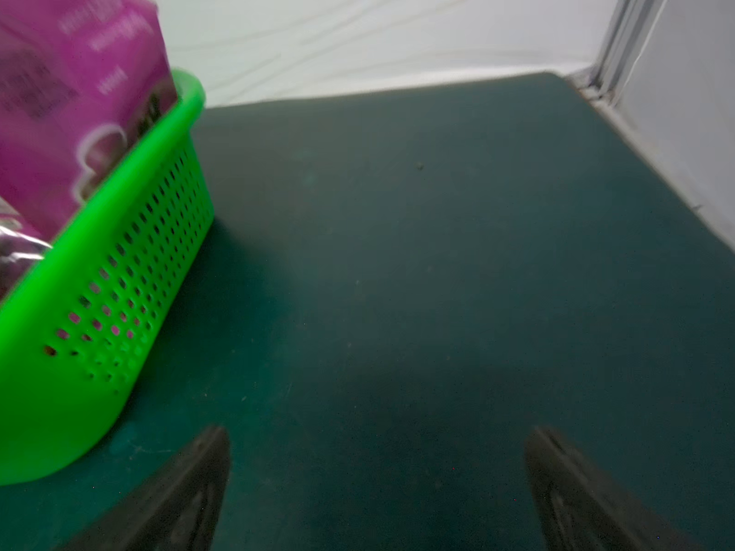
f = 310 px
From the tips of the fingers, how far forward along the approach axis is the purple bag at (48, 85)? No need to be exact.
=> ~0.09 meters
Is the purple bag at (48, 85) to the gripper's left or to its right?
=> left
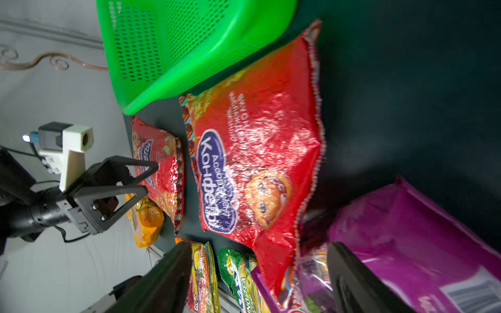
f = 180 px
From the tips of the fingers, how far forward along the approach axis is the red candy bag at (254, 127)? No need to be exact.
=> ~0.10 meters
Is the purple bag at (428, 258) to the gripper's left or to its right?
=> right
